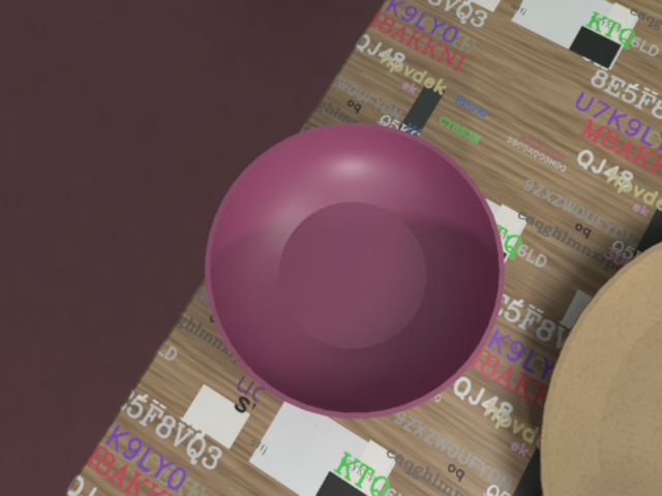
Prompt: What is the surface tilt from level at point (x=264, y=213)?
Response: 44 deg

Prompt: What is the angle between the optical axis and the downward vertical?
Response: 11 deg

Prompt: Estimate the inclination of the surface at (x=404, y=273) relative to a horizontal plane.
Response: 0 deg

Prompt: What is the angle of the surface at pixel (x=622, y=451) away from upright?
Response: 90 deg

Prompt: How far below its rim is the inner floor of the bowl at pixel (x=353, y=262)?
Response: 4 cm

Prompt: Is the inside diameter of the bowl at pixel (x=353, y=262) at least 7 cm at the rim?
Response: yes

